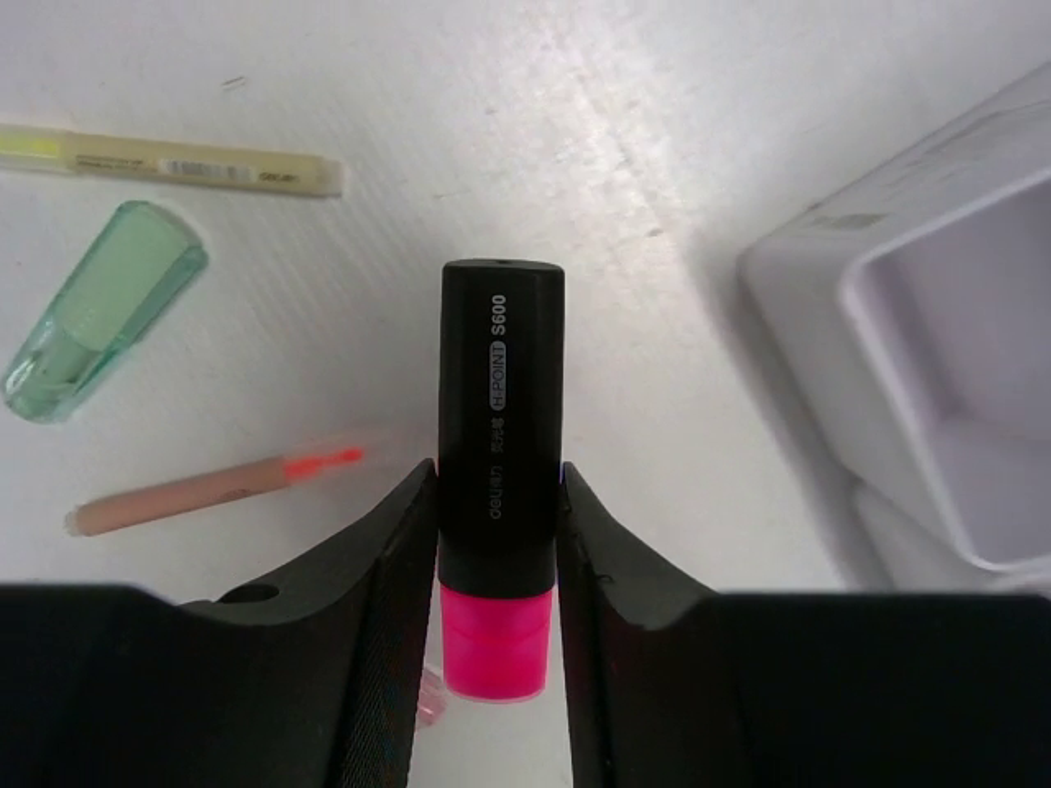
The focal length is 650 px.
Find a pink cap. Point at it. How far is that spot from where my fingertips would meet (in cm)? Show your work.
Where the fingertips would meet: at (498, 475), depth ≈ 14.9 cm
Pink cap: at (495, 639), depth ≈ 13.9 cm
Forward = object depth - fingertip depth = 13.9 - 14.9 = -1.0 cm
Right of the fingertips ≈ 0.0 cm
Down from the fingertips ≈ 3.4 cm
Total distance = √(forward² + right² + down²) = √((-1.0)² + 0.0² + 3.4²) = 3.5 cm
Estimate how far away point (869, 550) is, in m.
0.243
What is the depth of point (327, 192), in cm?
20.1
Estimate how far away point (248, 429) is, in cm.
22.3
